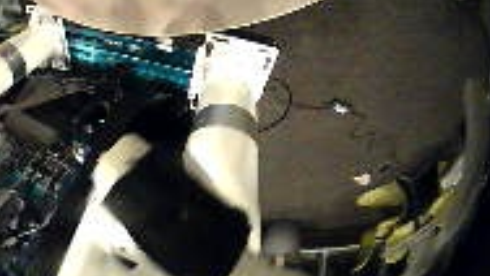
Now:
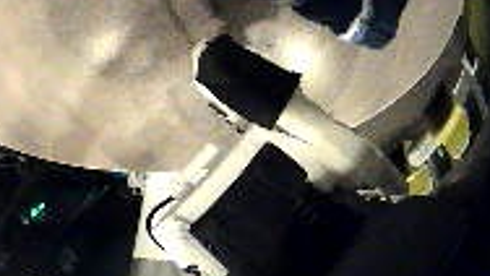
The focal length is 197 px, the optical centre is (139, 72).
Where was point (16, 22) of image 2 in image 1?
out of view
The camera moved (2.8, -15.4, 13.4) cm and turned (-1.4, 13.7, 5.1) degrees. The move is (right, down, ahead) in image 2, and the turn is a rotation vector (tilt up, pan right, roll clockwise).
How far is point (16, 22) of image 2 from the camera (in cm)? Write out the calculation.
Same point in image 1: out of view, so can't triangulate
Depth by eye: about 8.6 cm
